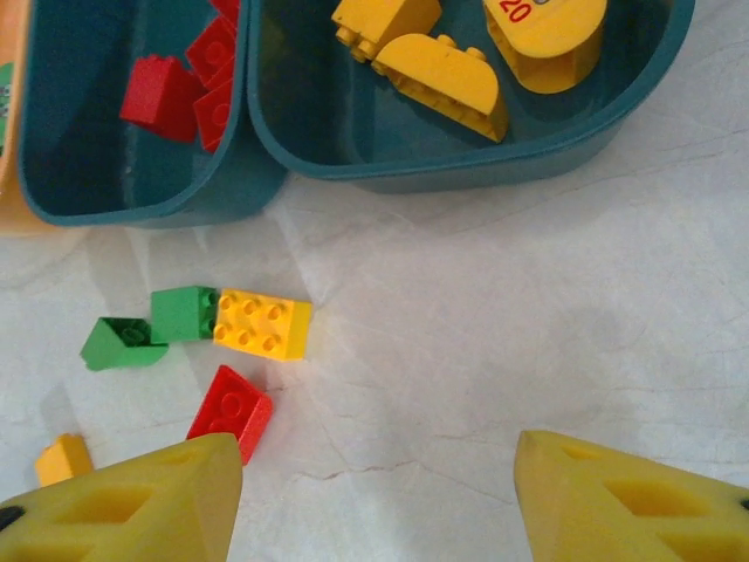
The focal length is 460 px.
Which side should I shove the red brick seen at (231, 410) from, left or right, so it slides out of the frame across the more distant side edge?
1. left
2. right
Answer: 1.
From the camera's view, to which side is the gripper displaced from the yellow brick seen at (263, 324), right or left?
1. right
2. left
Answer: 1.
